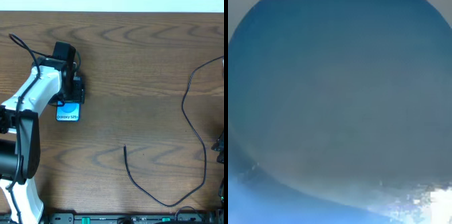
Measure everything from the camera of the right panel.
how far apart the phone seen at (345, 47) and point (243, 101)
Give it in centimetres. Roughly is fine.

2 cm

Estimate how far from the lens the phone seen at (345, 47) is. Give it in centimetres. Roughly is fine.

It's roughly 8 cm from the lens.

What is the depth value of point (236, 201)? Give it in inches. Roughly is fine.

I'd estimate 4 in.

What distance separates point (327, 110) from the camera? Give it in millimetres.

Approximately 81 mm.

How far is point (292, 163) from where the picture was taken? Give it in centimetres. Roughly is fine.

I'd estimate 9 cm.

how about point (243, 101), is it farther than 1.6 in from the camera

Yes.

